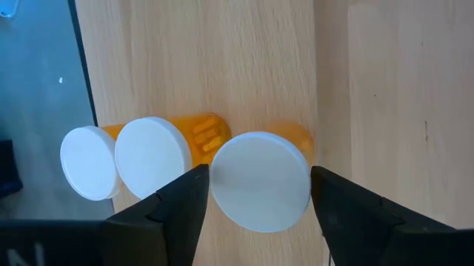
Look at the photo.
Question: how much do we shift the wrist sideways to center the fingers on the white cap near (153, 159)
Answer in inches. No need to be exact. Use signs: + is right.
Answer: -2

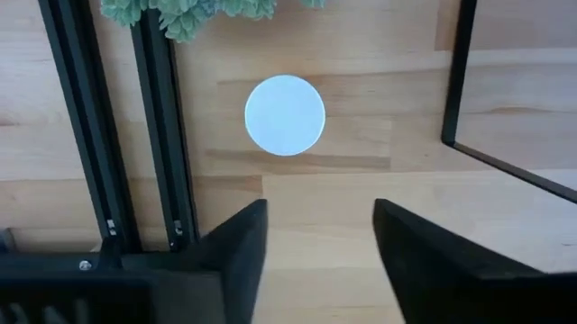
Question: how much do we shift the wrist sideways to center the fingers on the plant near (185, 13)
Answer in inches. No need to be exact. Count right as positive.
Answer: -2

